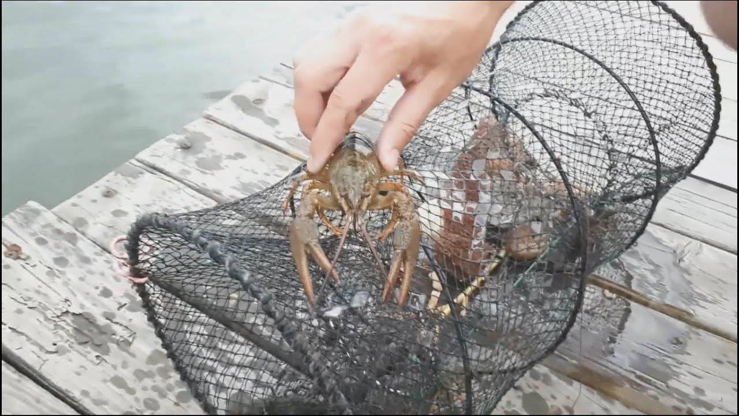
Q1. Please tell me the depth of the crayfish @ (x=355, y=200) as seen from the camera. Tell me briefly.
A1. 54.5 cm from the camera.

